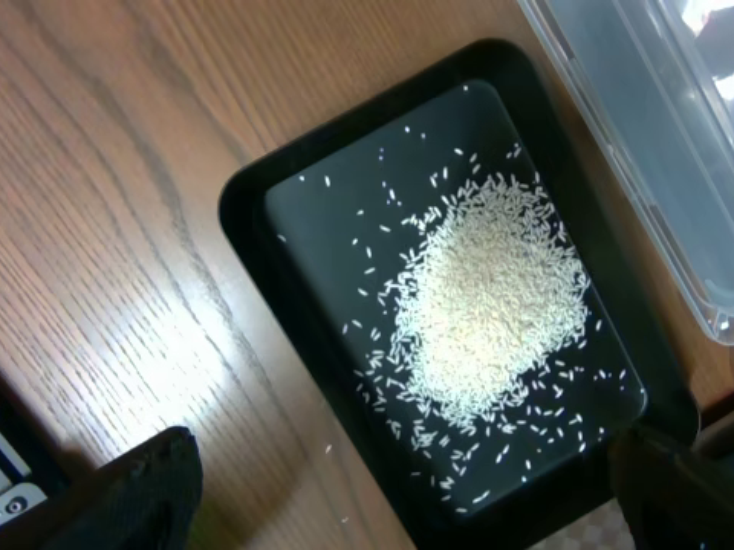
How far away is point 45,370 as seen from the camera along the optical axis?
0.309 meters

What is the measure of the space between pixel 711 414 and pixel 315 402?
270 millimetres

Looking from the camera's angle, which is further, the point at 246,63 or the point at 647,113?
the point at 246,63

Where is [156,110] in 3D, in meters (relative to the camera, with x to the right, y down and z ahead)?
(-0.120, -0.095, 0.294)

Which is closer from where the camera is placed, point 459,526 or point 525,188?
point 525,188

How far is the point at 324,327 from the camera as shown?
307mm

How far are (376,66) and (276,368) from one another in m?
0.192

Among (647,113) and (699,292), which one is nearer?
(647,113)

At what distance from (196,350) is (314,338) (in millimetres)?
72

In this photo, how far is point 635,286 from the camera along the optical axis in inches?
11.24

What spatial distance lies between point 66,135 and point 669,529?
33.3cm

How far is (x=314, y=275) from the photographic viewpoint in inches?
11.94

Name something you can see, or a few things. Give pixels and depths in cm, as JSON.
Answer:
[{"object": "black tray", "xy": [254, 199], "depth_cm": 29.6}, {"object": "rice", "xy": [483, 298], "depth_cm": 30.6}]

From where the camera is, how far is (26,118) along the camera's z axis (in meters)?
0.293

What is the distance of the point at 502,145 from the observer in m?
0.298

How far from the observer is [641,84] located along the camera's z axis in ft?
0.797

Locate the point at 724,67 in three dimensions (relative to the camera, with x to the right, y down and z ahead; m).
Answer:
(0.226, -0.132, 0.296)

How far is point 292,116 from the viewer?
0.968 feet
